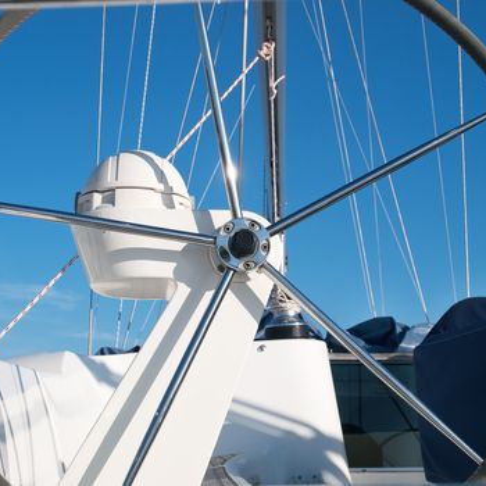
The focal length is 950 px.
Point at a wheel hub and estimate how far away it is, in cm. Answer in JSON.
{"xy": [242, 245], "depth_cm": 139.3}
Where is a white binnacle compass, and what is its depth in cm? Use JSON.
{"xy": [161, 207], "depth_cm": 157.9}
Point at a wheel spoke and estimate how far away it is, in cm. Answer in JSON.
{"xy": [379, 172], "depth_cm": 139.8}
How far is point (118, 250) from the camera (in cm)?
151.9
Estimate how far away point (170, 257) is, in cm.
150.5
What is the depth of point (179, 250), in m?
1.503
